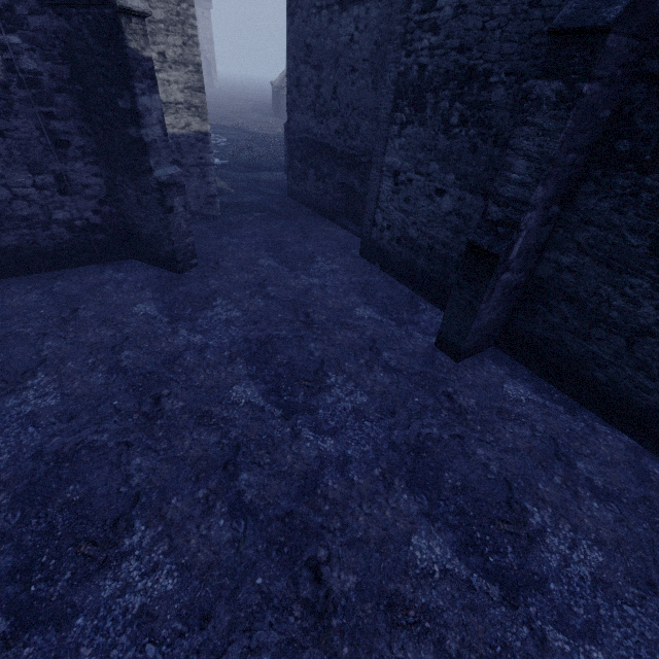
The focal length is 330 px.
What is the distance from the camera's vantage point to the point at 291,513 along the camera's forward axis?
392 cm

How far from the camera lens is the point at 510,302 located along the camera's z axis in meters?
6.02

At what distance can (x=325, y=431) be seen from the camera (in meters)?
4.85

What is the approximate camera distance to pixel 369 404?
5328 mm

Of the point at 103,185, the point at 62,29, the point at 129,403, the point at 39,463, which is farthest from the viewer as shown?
the point at 103,185

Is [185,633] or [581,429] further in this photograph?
[581,429]

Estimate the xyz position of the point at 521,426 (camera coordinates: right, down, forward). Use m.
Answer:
(3.02, 1.53, 5.19)

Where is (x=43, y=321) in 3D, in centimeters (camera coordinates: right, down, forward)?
(-551, -15, 636)

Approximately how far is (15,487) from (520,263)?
761 cm

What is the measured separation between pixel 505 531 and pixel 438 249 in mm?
5384

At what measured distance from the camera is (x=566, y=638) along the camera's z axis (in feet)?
10.5

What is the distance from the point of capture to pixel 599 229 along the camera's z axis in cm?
476

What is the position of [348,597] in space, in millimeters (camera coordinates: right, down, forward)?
(192, 2703, 3320)

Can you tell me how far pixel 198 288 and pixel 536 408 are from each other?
726 cm

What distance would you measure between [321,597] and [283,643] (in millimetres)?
482

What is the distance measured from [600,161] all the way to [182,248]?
8.03 metres

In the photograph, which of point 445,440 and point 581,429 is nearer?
point 445,440

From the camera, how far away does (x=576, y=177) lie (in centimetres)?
479

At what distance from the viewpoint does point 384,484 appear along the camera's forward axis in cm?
428

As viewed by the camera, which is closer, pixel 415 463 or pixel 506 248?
pixel 415 463

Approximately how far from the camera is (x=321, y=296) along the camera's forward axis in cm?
784

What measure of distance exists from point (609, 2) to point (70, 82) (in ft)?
28.0

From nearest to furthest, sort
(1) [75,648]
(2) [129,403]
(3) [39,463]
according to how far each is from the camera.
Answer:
(1) [75,648]
(3) [39,463]
(2) [129,403]
